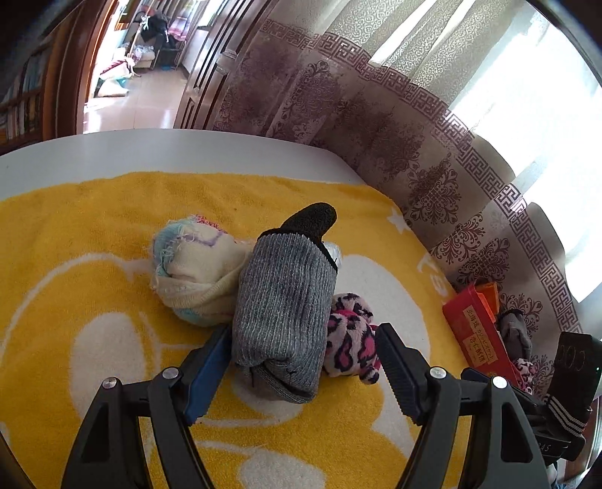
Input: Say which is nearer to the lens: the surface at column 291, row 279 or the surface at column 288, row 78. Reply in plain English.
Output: The surface at column 291, row 279 is the nearer one.
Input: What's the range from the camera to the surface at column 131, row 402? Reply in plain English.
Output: The camera is 0.056 metres from the surface at column 131, row 402.
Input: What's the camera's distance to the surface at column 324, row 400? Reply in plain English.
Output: It's 0.141 metres away.
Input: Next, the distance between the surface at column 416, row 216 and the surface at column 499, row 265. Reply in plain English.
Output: Straight line: 0.221 metres.
